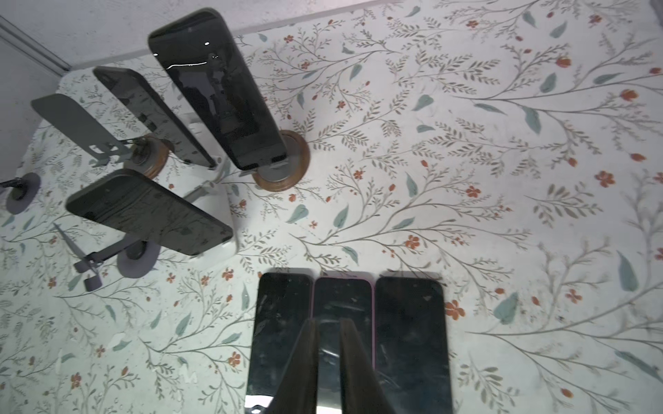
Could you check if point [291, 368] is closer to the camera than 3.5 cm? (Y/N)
N
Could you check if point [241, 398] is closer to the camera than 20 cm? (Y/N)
N
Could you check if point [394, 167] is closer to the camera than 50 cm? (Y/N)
Y
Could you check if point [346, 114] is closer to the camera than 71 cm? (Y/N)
Y
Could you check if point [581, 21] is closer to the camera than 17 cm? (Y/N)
N
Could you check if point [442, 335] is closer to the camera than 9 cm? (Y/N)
N
